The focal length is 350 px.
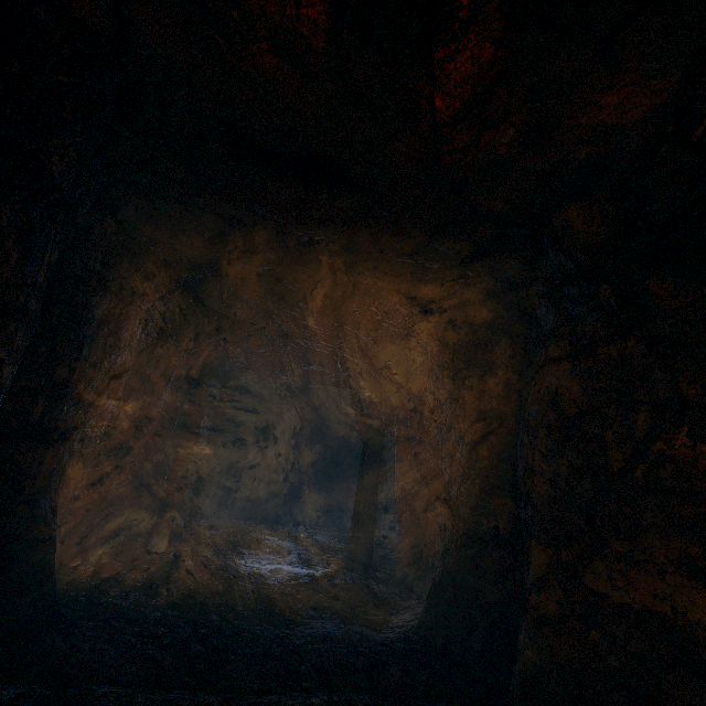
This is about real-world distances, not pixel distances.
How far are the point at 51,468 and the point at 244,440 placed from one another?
30.0ft

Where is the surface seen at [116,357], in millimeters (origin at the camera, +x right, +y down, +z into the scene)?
(-3270, 69, 4879)

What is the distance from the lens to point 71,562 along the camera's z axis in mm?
5203

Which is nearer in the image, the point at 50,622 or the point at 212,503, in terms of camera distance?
the point at 50,622

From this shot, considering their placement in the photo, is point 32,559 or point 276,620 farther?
point 276,620

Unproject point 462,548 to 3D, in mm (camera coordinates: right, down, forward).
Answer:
(1334, 2379, 4289)

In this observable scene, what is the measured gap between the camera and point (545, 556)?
3.13m

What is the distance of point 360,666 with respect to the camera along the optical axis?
3568 millimetres

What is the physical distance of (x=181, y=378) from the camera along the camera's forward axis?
7.53 metres

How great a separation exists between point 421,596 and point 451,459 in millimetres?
2920

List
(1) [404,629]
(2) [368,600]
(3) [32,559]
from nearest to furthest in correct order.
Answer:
(3) [32,559] < (1) [404,629] < (2) [368,600]

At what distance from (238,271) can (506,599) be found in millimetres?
5437

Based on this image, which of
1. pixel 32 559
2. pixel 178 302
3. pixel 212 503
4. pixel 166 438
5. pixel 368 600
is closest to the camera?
pixel 32 559

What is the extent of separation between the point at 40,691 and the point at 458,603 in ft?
12.4

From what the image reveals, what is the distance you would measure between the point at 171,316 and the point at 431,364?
479 centimetres

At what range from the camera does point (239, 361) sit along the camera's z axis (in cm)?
1051

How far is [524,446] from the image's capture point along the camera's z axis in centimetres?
386

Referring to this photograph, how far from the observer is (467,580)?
4086mm

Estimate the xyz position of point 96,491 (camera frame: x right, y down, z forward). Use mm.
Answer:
(-4294, 2318, 5910)

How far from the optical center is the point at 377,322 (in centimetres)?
650

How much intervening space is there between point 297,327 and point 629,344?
18.1 ft

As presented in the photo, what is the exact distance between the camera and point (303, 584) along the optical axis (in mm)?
5785

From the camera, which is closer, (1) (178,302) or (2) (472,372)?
(2) (472,372)
